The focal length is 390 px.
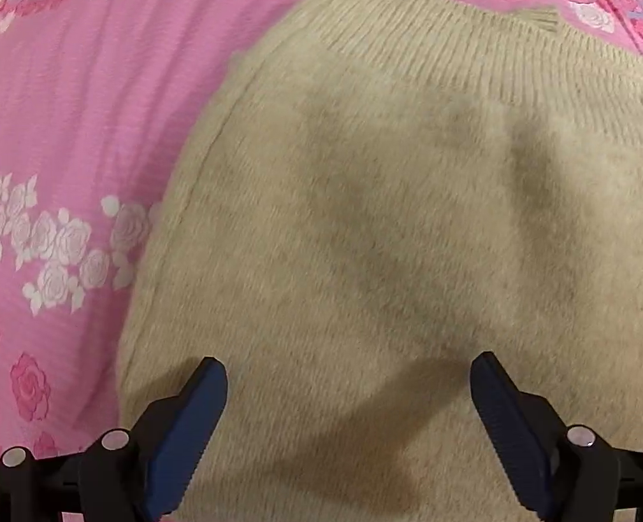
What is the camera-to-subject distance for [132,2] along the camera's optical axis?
0.229 m

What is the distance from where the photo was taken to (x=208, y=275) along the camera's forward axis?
0.131 m

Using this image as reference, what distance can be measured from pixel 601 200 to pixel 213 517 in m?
0.191

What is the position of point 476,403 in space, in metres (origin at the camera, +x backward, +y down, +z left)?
(-0.107, 0.043, -0.046)

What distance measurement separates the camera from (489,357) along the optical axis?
0.107m

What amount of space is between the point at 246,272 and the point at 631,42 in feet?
0.979

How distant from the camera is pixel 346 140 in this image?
0.465 feet

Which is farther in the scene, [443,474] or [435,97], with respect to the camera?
[435,97]

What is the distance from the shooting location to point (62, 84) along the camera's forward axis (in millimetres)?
216

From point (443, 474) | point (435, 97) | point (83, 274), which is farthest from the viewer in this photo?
point (83, 274)

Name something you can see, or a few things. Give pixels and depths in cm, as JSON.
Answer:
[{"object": "beige knitted sweater", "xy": [475, 235], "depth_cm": 12.6}]

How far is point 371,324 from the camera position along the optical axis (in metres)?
0.127

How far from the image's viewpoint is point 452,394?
11.9 centimetres

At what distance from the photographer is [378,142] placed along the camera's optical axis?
0.140 metres

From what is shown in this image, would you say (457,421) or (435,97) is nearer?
(457,421)

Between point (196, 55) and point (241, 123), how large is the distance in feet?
0.338

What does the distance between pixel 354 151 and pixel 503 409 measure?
101 mm

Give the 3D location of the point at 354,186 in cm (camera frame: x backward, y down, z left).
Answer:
(-13.7, -2.6, -1.2)
